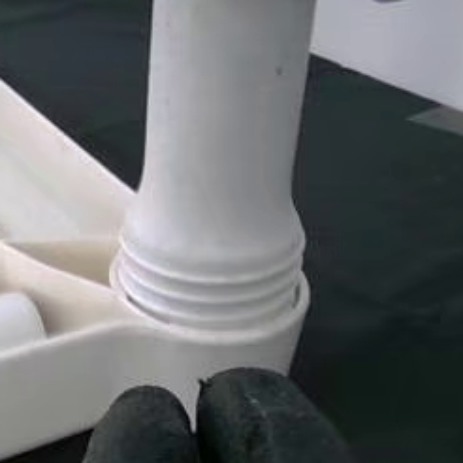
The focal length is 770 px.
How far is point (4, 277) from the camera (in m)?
0.23
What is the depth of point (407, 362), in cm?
27.3
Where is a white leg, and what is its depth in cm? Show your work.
Location: (211, 236)
Edge pixels: (148, 133), (296, 142)
Span in the image = √((296 - 148)² + (142 - 133)²) = 148 px
Physical span ≈ 3.7 cm
Distance = focal length · physical span / span in the image = 770 · 3.7 / 148 = 19.2 cm
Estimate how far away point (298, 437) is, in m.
0.08
